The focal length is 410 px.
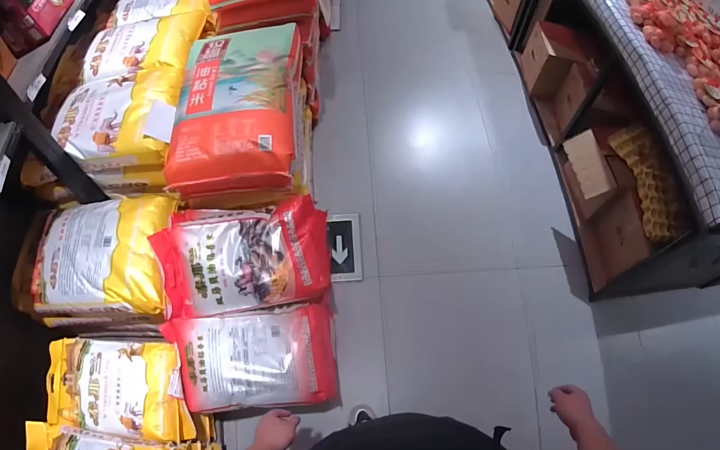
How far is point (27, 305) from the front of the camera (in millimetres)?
1083

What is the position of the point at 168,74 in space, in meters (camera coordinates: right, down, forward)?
(-0.670, -0.548, 1.265)

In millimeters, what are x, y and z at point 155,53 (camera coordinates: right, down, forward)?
(-762, -665, 1310)

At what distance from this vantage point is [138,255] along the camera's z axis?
1.146 m

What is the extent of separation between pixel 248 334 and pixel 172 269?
304mm

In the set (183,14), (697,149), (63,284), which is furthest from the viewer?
(183,14)

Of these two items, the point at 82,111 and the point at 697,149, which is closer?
the point at 697,149

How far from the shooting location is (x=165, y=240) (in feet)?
3.726

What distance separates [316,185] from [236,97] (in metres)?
0.826

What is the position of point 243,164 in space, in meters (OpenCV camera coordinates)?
(-0.317, -0.168, 1.080)

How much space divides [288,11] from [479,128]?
117.8 cm

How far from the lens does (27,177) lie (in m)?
1.095

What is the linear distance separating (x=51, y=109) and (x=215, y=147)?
0.841m

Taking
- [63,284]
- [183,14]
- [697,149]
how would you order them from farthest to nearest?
[183,14] > [63,284] > [697,149]

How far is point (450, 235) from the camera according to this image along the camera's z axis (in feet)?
6.024

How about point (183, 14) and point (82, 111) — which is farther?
point (183, 14)

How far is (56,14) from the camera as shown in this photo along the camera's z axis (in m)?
0.959

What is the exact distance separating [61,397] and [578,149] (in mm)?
2188

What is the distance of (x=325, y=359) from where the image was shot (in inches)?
45.97

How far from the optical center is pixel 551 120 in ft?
6.666

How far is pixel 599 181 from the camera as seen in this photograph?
150.7 cm

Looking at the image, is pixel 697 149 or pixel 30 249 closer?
pixel 697 149

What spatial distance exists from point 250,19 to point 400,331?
54.96 inches
